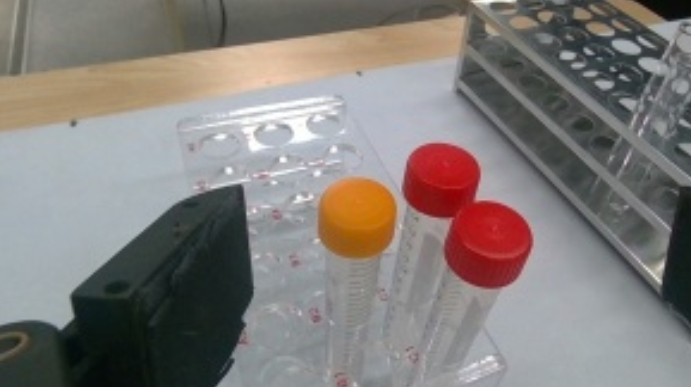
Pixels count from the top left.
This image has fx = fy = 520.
Which way does the red cap seen at (491, 240) travel if it's shoved inward, toward the photo's middle, right or left?
A) right
B) left
B
Which way, leftward or rightward in the camera's view, must the orange-capped graduated tube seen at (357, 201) be slid to knock into the red cap seen at (491, 240)?
A) rightward
B) leftward
A
Which way does the perforated metal rack seen at (560, 56) travel if it's shoved outward, away from the photo's middle, left or right?
A) left
B) right
B
